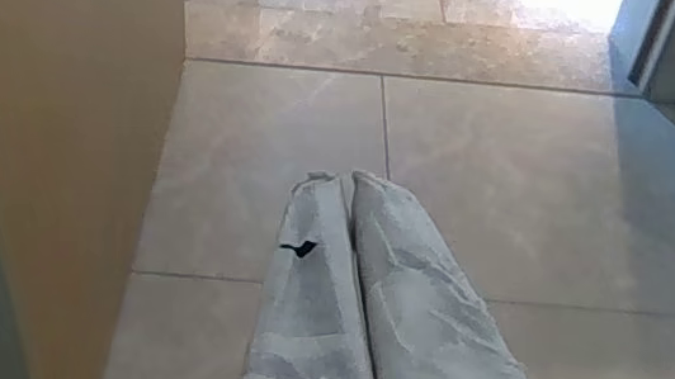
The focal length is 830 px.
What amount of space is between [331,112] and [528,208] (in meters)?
0.41

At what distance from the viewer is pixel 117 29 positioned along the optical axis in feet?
3.27

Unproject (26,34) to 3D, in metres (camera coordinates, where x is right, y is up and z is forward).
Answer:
(-0.253, 0.125, 0.654)

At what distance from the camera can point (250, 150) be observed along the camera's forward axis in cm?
146.3

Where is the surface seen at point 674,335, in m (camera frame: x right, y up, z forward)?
(0.486, -0.214, 1.225)

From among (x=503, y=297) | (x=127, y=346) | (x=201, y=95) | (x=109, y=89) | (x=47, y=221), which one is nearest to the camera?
(x=47, y=221)

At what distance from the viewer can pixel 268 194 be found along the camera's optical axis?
1.37m

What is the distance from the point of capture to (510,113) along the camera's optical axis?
163.7 centimetres

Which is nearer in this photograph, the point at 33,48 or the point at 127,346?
the point at 33,48

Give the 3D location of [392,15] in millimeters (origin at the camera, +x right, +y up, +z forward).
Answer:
(118, 391, 1908)

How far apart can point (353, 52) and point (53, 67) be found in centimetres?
107.2

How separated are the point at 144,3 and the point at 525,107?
2.681 ft

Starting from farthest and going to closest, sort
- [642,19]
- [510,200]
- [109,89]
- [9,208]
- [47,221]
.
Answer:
[642,19] > [510,200] > [109,89] > [47,221] > [9,208]

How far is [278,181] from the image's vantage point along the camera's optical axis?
1.40 m

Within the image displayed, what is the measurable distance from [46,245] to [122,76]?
1.177ft

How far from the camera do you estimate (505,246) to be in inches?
52.67

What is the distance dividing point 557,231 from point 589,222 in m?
0.07

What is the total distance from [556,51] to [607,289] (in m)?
0.73

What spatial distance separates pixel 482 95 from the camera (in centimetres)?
167.6

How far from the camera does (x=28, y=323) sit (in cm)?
70.8

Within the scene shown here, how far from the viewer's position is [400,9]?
1.93 meters

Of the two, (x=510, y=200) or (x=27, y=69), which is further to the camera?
(x=510, y=200)

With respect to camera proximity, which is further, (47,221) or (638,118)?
(638,118)
